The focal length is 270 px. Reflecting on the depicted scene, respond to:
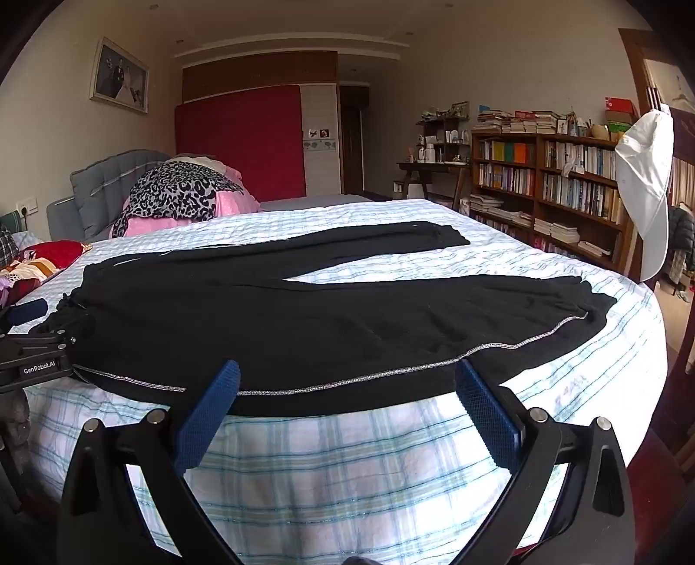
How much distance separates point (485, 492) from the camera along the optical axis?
0.10 meters

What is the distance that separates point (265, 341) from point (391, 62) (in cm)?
503.4

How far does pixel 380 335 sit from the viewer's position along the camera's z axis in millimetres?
230

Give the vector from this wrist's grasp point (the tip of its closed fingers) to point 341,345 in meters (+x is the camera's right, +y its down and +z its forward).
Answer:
(-0.004, 0.015, 0.093)

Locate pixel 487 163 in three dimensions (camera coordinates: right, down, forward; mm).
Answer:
(1345, -1135, 2079)

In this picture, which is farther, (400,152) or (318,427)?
(400,152)

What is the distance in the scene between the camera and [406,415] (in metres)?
0.15

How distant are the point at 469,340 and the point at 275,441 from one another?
0.547 ft

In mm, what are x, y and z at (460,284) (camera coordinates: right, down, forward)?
(140, 1, 302)

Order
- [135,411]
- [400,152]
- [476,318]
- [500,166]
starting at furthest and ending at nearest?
[400,152] → [500,166] → [476,318] → [135,411]

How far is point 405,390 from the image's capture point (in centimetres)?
16.9

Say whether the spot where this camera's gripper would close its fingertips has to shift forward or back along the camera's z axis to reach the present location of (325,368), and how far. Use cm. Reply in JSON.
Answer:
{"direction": "forward", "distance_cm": 6.5}

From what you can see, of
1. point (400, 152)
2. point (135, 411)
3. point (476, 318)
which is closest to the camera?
point (135, 411)

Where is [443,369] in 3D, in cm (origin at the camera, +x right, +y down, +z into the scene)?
(7.3, 6.3, 18.0)

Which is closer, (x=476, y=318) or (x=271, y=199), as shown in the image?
(x=476, y=318)

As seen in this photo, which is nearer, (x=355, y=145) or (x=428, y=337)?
(x=428, y=337)

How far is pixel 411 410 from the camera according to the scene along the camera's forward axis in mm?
156

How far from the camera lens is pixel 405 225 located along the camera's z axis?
1.819 ft

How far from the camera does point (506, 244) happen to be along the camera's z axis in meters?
0.47

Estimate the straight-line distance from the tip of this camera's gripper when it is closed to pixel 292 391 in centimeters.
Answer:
6.8

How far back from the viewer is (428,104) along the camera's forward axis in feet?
9.47

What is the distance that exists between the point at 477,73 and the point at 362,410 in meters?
3.17

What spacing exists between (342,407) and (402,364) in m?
0.06

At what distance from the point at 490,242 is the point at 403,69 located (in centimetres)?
426.3

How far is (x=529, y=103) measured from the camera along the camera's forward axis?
143.2 cm

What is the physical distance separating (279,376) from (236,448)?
66mm

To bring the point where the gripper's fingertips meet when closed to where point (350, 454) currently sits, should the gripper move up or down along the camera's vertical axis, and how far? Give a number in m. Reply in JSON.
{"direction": "down", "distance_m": 0.063}
